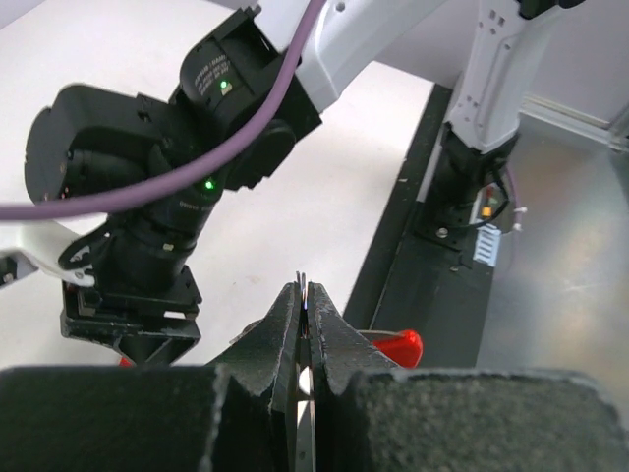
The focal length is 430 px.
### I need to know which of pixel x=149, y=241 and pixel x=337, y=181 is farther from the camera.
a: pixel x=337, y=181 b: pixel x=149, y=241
a

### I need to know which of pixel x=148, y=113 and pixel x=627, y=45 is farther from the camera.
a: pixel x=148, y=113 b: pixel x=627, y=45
b

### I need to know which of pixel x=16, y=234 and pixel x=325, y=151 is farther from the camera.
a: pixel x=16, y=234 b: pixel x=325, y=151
b

